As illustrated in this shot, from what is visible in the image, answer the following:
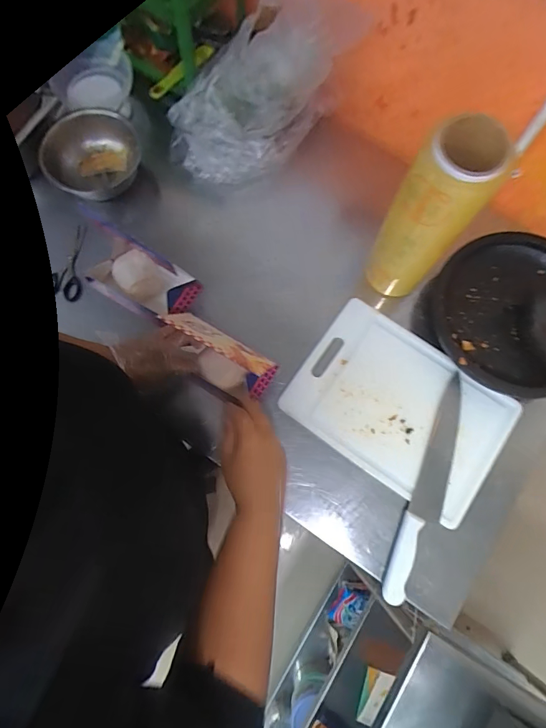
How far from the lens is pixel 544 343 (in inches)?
26.59

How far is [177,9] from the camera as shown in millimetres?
613

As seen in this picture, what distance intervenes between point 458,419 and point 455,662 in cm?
37.8

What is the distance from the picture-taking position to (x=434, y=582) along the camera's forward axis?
0.633 m

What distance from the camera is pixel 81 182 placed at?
73.6 cm

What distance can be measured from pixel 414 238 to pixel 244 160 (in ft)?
1.118

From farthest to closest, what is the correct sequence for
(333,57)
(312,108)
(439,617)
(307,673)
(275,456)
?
(307,673) → (312,108) → (333,57) → (439,617) → (275,456)

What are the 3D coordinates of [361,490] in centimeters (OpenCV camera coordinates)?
(14.5, 20.7, 66.6)

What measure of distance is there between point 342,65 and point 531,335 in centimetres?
54.3

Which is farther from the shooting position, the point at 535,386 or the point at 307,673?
the point at 307,673

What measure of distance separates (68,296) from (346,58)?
0.607 meters

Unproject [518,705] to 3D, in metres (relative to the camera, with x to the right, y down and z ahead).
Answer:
(0.364, 0.506, 0.603)

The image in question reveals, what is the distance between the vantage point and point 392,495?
65.9 cm

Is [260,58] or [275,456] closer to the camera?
[275,456]

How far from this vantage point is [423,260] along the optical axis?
610 mm

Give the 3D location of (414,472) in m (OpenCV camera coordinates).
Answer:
(0.230, 0.176, 0.664)

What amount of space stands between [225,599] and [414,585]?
36.1cm

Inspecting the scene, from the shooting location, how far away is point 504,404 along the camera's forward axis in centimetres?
69.1

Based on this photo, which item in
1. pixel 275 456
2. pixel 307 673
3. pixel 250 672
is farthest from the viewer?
pixel 307 673

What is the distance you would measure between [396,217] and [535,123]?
0.309m

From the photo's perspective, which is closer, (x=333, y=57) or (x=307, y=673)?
(x=333, y=57)

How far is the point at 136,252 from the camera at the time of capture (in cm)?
69.5

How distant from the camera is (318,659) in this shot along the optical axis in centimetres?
124.8
